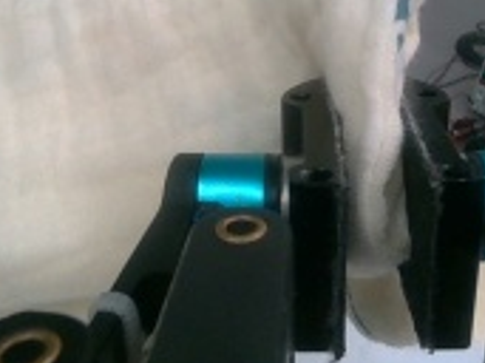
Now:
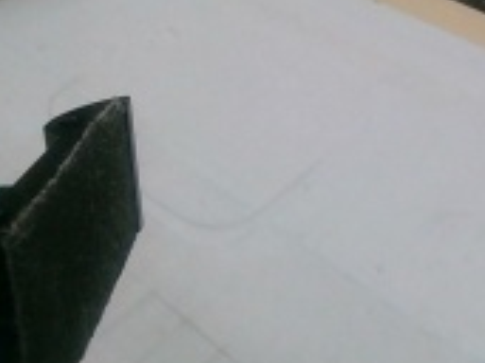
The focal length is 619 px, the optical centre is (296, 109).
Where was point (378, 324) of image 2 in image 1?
out of view
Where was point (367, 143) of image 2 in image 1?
out of view
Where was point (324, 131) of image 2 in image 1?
out of view
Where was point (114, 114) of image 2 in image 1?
on the gripper
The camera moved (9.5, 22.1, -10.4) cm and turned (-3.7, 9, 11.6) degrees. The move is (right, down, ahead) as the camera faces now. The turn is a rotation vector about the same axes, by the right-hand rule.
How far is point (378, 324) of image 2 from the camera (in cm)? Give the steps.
Same point in image 1: out of view, so can't triangulate
Depth by eye ~ 24.9 cm
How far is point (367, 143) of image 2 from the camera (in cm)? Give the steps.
Same point in image 1: out of view, so can't triangulate
Depth by eye ~ 33.1 cm
